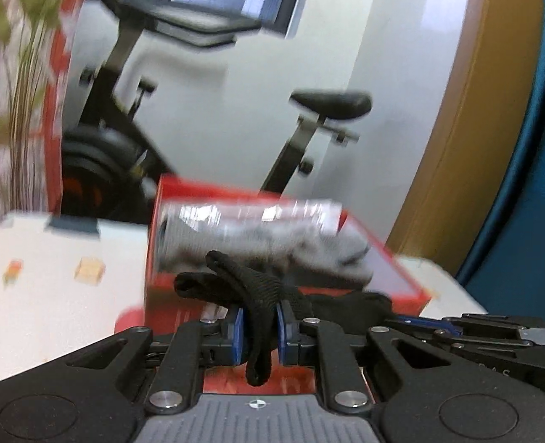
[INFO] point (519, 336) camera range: 0.153 meters.
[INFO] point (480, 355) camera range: 0.135 meters.
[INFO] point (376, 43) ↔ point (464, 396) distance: 1.211 meters.
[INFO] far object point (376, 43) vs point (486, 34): Point (376, 43).
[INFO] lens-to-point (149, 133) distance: 1.043 meters.
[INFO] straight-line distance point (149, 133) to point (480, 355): 1.136 meters.
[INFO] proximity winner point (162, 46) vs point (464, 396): Point (464, 396).
